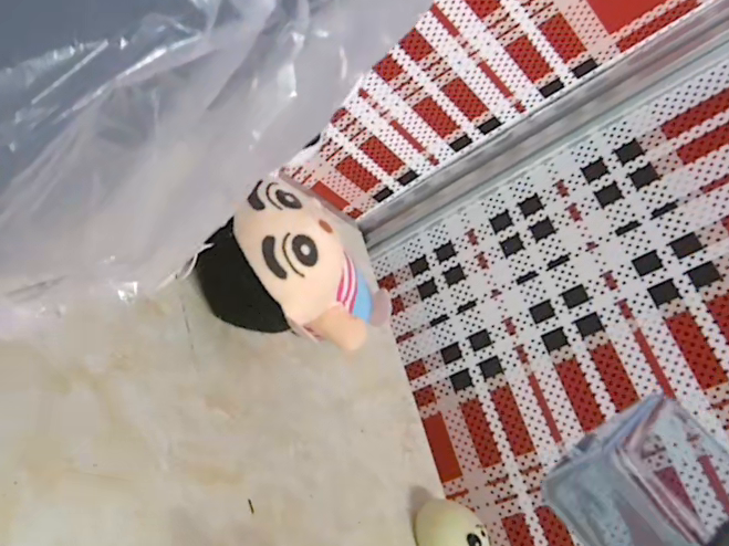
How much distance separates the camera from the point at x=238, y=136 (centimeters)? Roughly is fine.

21

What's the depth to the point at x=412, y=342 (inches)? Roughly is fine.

38

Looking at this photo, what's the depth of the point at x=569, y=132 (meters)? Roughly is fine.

0.92

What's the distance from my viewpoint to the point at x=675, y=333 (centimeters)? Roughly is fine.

83

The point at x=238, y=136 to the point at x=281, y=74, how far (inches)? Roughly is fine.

1

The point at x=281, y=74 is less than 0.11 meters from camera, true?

No

